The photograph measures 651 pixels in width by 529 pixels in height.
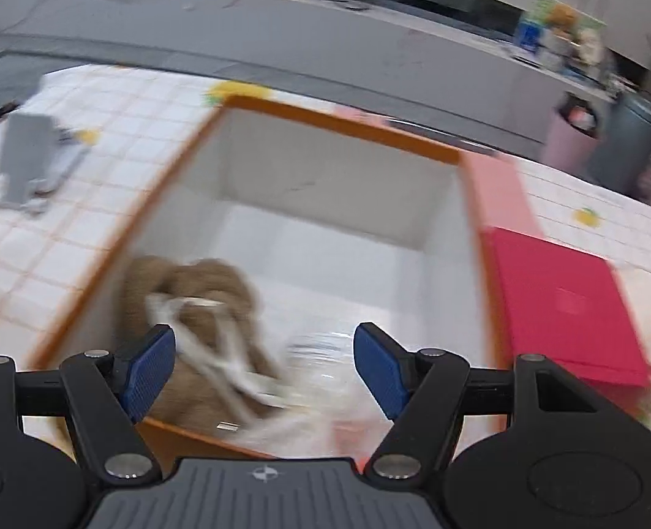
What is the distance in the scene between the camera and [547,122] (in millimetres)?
1675

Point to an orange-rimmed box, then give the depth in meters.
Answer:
[164,188], 0.276 meters

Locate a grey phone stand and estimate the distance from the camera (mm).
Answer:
(29, 157), 354 mm

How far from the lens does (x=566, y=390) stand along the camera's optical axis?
8.4 centimetres

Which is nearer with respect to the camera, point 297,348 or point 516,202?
point 297,348

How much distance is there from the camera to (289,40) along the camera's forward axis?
5.187 feet

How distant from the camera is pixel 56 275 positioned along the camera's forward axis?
12.54 inches

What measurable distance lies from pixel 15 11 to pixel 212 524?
91.66 inches

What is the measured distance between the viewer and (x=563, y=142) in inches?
54.97

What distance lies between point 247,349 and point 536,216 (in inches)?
17.15

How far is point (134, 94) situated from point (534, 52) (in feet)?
5.748

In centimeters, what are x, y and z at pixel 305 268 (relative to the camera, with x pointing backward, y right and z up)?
(-38.6, -1.6, -0.3)

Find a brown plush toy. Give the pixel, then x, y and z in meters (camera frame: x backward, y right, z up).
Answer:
(200,293), at (-0.271, -0.076, -0.018)

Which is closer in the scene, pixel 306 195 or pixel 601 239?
pixel 306 195

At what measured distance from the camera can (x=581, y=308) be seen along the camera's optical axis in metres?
0.260

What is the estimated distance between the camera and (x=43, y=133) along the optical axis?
0.353m

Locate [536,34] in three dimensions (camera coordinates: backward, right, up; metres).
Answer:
(-1.621, 0.931, 0.937)

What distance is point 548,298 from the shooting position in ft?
0.848

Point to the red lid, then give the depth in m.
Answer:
(562, 305), 0.257 m

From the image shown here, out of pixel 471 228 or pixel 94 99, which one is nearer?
pixel 471 228

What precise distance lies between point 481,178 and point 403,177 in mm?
231
